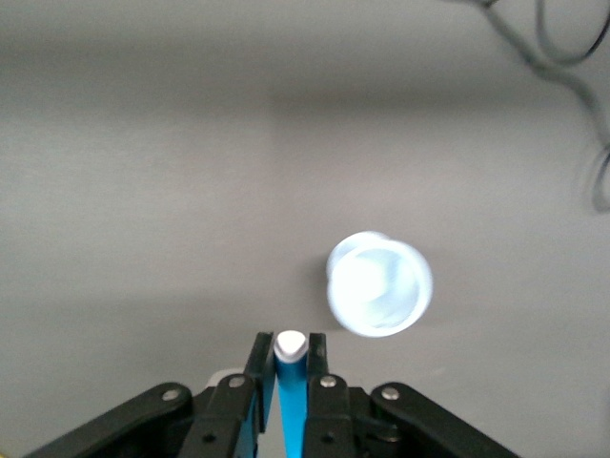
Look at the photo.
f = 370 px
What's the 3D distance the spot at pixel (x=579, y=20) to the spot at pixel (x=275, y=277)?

As the crow flies, the spot at pixel (x=579, y=20) to the spot at pixel (x=275, y=277) is 461 millimeters.

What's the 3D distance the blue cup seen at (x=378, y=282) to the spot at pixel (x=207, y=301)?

As the crow flies, the blue cup seen at (x=378, y=282) to the spot at pixel (x=207, y=301) is 206 millimeters.

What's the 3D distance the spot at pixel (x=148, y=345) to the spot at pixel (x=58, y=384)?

As the crow flies, the spot at pixel (x=148, y=345) to the spot at pixel (x=58, y=384) is 123 millimeters.

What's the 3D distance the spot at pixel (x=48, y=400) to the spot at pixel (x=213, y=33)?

As the crow flies, the spot at pixel (x=48, y=400) to the spot at pixel (x=213, y=33) is 486 millimeters.

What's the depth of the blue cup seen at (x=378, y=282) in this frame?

The camera is separated from the blue cup seen at (x=378, y=282) by 431 millimeters.

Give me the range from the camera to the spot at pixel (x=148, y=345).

The camera is separated from the spot at pixel (x=148, y=345) by 447 millimeters.

